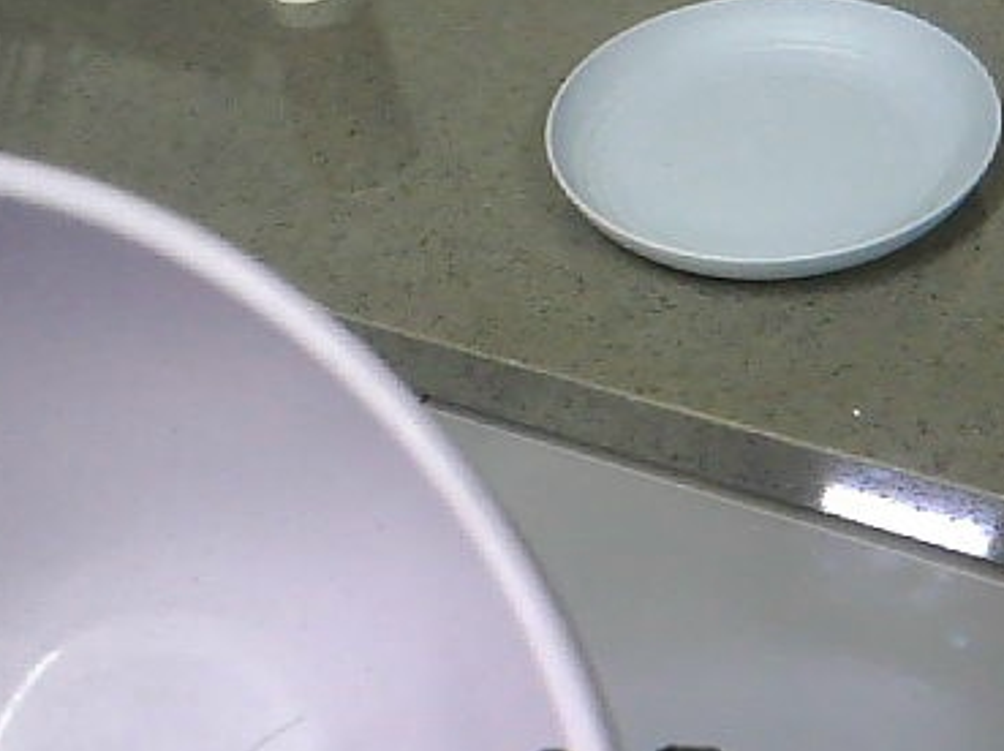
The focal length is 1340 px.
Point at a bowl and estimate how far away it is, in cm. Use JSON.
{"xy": [172, 670], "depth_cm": 16.1}
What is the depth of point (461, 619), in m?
0.14
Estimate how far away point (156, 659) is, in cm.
16.1
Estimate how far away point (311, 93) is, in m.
0.76
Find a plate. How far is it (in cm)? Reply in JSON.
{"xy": [763, 134], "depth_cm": 68.9}
